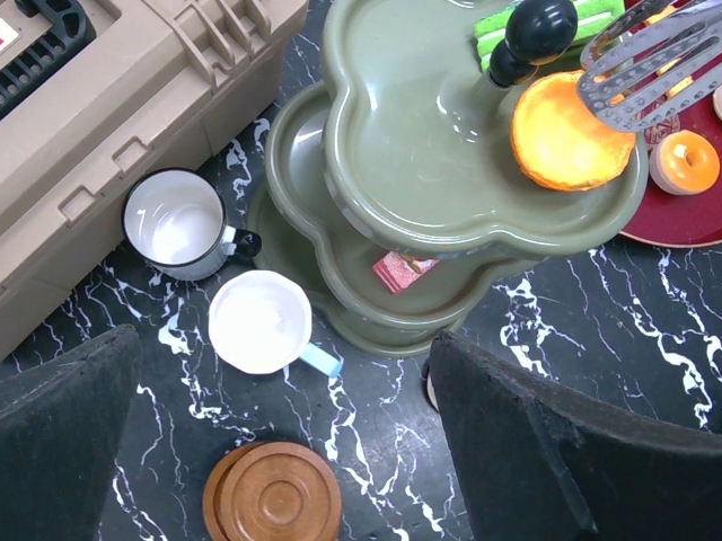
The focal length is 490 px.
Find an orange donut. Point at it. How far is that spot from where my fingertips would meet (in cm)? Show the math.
Where the fingertips would meet: pixel (283, 333), depth ≈ 14.9 cm
Orange donut: pixel (684, 160), depth ≈ 50.3 cm
Forward = object depth - fingertip depth = 50.3 - 14.9 = 35.4 cm
Right of the fingertips ≈ 41.3 cm
Down from the fingertips ≈ -13.8 cm
Straight-line distance = sqrt(forward^2 + right^2 + down^2) = sqrt(35.4^2 + 41.3^2 + (-13.8)^2) = 56.1 cm
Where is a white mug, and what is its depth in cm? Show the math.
Position in the image: (178, 233)
Edges: (150, 263), (219, 197)
Size in pixels = sqrt((219 - 150)^2 + (263 - 197)^2) = 95 px
Physical size ≈ 8.6 cm
Depth = focal length * physical size / size in pixels = 490 * 8.6 / 95 = 44.4 cm
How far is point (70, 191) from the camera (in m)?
0.323
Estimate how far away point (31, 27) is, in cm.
32.5
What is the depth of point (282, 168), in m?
0.378
